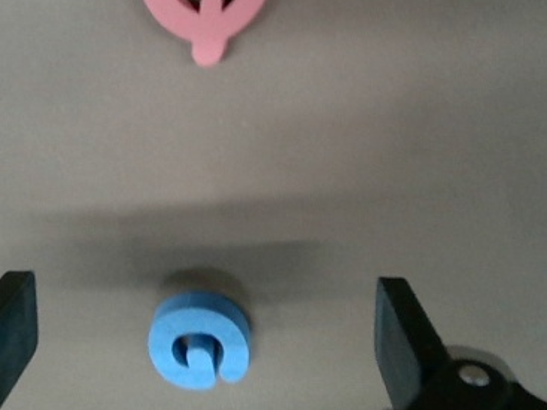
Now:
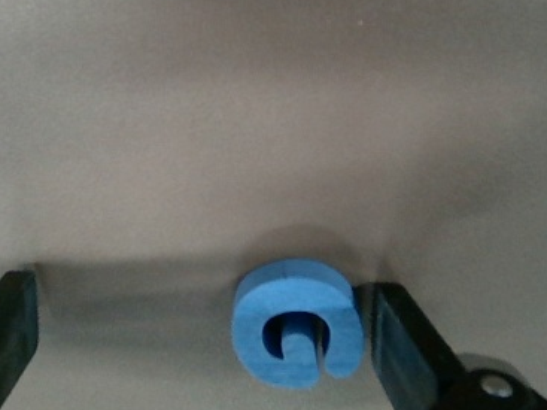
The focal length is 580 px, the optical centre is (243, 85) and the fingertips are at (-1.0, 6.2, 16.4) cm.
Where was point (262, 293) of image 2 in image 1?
[171, 319]
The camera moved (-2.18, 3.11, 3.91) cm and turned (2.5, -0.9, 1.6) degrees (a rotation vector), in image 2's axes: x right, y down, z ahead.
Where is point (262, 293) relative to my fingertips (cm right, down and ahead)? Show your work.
Match in image 1: (171, 319)
Lens distortion: small
Corrected for the turn = (171, 319) rotated by (-2.5, 0.9, -1.6) degrees = (186, 350)
Disparity in x = 186 − 262 = -76 px
Pixels from centre = 186 − 243 = -57 px
Depth = (focal length × move right − pixels from centre × move ahead) / disparity = (580 × (-2.18) − (-57) × 3.91) / (-76) = (-1264.4 − (-222.87)) / (-76) = -1041.53 / (-76) = 13.7 cm
Right of the camera = (x − centre x) × depth / focal length = (262 − 243) × 13.7 / 580 = 0.4 cm
Down from the camera = (y − centre y) × depth / focal length = (293 − 85) × 13.7 / 580 = 4.9 cm
Offset = (right, down, depth) − fingertips = (0.4, 4.9, 13.7) − (-1.0, 6.2, 16.4) = (1.4, -1.3, -2.7) cm
Between the fingers? maybe
